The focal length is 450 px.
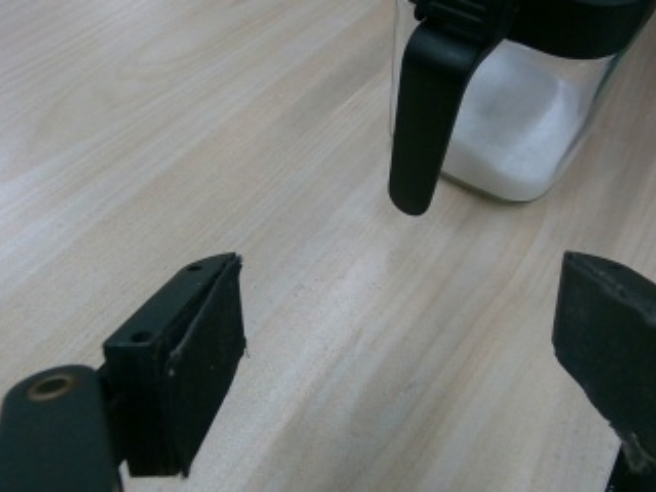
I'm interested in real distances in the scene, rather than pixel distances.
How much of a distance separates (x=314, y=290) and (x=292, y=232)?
2.6cm

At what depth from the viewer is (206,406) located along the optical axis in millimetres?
79

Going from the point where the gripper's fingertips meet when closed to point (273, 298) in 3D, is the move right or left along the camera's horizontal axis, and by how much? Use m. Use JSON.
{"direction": "left", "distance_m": 0.038}

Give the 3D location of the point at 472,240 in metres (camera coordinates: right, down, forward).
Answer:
(0.055, -0.002, 0.165)

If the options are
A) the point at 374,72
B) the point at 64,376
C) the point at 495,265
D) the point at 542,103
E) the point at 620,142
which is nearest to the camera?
the point at 64,376

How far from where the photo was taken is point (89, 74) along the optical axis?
0.231 meters

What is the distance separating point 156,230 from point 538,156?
0.474ft

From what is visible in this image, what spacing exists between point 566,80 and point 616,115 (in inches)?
3.66

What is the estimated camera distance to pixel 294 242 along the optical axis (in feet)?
0.555

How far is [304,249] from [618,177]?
0.135m

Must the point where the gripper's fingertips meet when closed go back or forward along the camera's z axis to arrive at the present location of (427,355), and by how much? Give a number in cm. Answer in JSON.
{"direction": "forward", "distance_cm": 3.0}

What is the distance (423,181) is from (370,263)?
0.038m

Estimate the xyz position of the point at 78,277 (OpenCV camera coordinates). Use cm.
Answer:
(-8.8, 1.1, 16.6)

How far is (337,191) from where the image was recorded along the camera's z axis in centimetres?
18.2

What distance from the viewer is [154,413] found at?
2.61 inches

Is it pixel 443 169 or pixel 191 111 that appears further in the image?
pixel 191 111

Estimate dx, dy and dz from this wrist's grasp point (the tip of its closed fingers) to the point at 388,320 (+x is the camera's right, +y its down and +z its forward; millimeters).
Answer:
(2, 18, 38)

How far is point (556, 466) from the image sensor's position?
0.400ft

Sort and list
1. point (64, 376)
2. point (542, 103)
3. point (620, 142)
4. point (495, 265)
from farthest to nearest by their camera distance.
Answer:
point (620, 142), point (495, 265), point (542, 103), point (64, 376)

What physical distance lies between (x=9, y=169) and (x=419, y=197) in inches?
6.78

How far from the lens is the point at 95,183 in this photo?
190 mm

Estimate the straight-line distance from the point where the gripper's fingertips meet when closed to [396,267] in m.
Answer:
0.049

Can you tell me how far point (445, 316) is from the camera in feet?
0.489

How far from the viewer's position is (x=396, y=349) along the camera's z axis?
0.144 m

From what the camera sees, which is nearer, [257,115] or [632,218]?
[632,218]

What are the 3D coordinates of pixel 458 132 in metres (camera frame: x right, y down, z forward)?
(0.047, -0.041, 0.157)

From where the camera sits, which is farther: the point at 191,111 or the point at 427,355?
the point at 191,111
